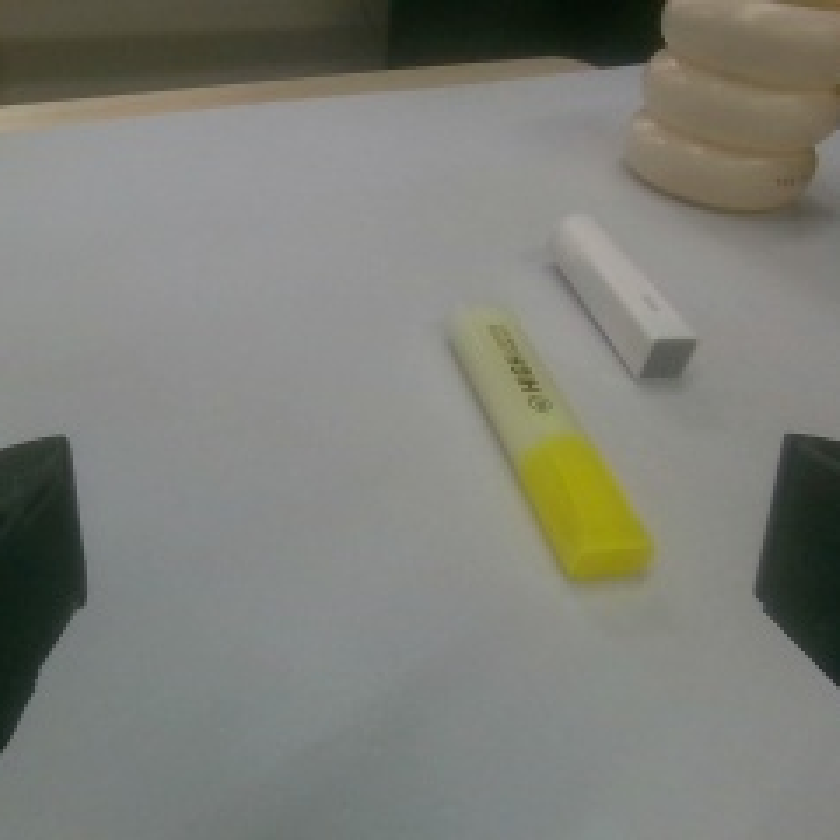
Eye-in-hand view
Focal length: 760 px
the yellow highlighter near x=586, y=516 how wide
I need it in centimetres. 2.2
